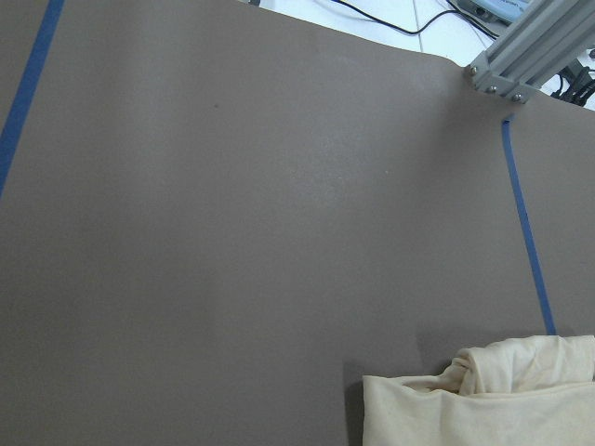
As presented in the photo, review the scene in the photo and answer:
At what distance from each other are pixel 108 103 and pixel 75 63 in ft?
0.122

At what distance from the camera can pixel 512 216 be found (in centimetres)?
38.0

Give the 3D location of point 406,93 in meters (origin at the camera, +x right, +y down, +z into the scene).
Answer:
(0.100, -0.121, 0.396)

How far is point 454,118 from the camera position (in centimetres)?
40.5

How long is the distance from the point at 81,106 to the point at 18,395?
176 millimetres

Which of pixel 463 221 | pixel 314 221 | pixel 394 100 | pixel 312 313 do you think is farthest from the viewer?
pixel 394 100

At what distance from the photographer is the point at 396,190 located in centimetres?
34.6

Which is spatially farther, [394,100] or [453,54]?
[453,54]

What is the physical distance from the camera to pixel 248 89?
335mm

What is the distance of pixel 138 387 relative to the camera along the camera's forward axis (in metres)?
0.229

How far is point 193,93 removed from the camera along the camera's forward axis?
1.038ft

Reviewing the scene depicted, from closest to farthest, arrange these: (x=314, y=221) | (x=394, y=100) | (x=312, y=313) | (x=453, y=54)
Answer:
1. (x=312, y=313)
2. (x=314, y=221)
3. (x=394, y=100)
4. (x=453, y=54)

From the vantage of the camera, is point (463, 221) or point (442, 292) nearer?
point (442, 292)

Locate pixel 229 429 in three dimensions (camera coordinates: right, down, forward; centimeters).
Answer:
(-3.8, 11.2, 23.6)

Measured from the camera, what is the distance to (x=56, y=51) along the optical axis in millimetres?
291

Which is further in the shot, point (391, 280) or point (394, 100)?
point (394, 100)

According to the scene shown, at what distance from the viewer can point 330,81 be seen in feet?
1.210

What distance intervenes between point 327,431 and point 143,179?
0.191 meters

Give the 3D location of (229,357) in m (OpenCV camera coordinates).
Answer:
(-0.040, 0.076, 0.251)

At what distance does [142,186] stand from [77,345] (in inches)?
3.99

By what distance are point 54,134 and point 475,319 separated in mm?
316

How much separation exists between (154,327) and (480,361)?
21.0cm

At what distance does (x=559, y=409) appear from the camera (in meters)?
0.313
